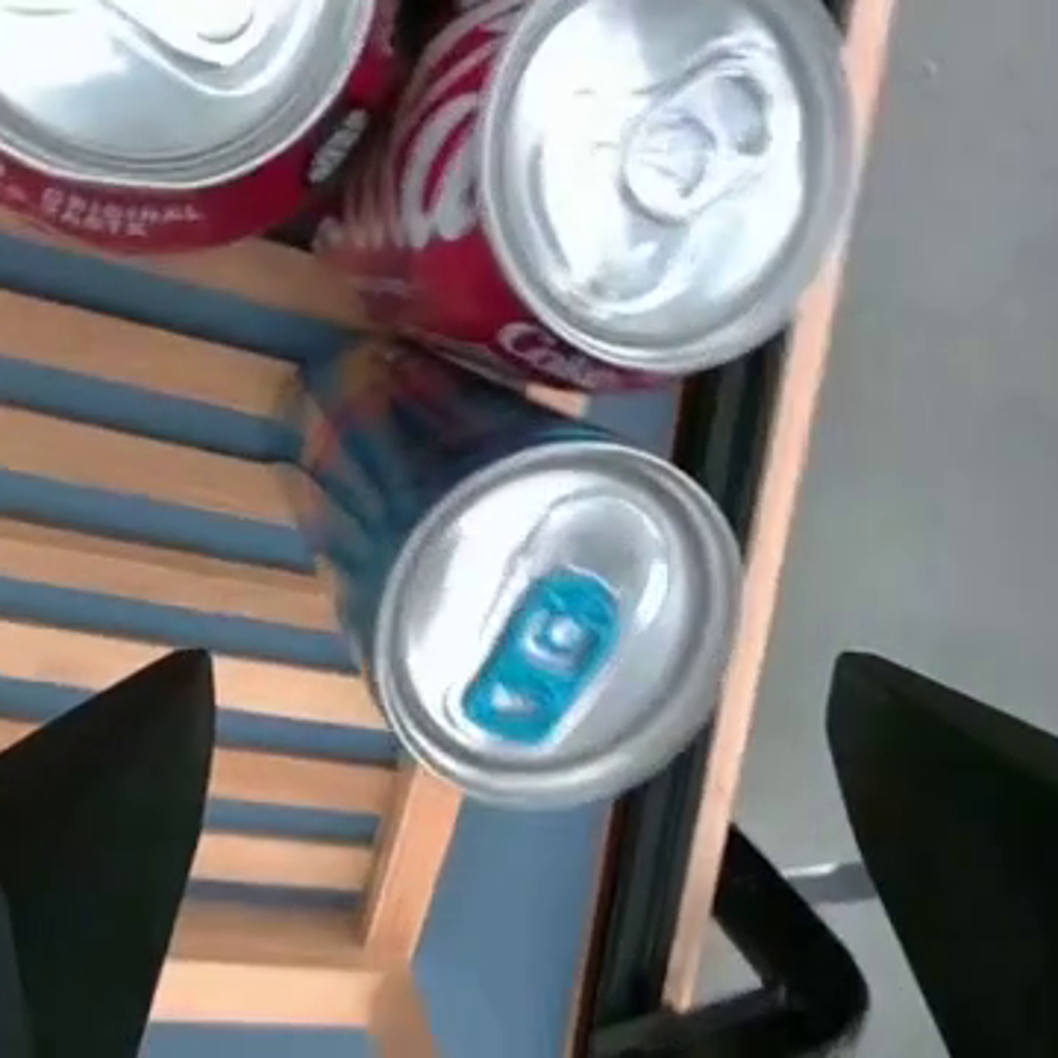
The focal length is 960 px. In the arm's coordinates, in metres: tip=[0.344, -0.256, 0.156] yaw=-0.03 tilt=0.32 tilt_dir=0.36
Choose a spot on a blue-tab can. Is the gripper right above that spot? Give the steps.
Blue-tab can: pixel (527, 553)
Spot straight below the gripper: (482, 647)
Offset right in the picture ≈ 0.006 m
Offset up in the picture ≈ 0.012 m
Picture right, in the arm's axes = (cos(yaw), sin(yaw)) = (cos(-0.03), sin(-0.03)) = (1.000, -0.030)
Picture up, in the arm's axes = (-sin(yaw), cos(yaw)) = (0.030, 1.000)
Move = offset right * picture right + offset up * picture up = 0.006 * (1.000, -0.030) + 0.012 * (0.030, 1.000) = (0.006, 0.012) m
Target = tip + move = (0.344, -0.256) + (0.006, 0.012) = (0.350, -0.244) m
Length of the move = sqrt(0.006^2 + 0.012^2) = 0.013 m
Lined up (within 0.02 m)? 0.013 < 0.02, so yes
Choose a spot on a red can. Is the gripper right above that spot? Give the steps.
Red can: pixel (154, 119)
Spot straight below the gripper: (482, 647)
Offset right in the picture ≈ -0.038 m
Offset up in the picture ≈ 0.063 m
Picture right, in the arm's axes = (cos(yaw), sin(yaw)) = (cos(-0.03), sin(-0.03)) = (1.000, -0.030)
Picture up, in the arm's axes = (-sin(yaw), cos(yaw)) = (0.030, 1.000)
Move = offset right * picture right + offset up * picture up = -0.038 * (1.000, -0.030) + 0.063 * (0.030, 1.000) = (-0.036, 0.064) m
Target = tip + move = (0.344, -0.256) + (-0.036, 0.064) = (0.308, -0.192) m
Length of the move = sqrt((-0.036)^2 + 0.064^2) = 0.073 m
Lined up (within 0.02 m)? 0.073 >= 0.02, so no
